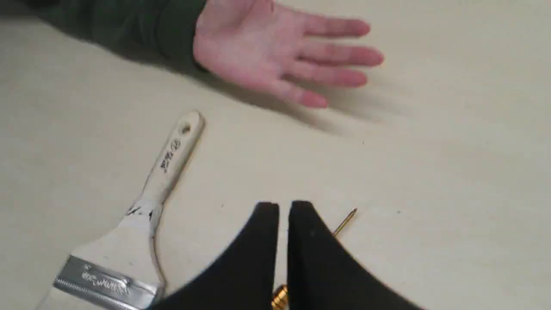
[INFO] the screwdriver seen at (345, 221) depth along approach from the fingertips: 0.167m
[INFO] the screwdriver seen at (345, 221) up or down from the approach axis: down
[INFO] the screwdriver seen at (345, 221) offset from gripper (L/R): right: 0.053m
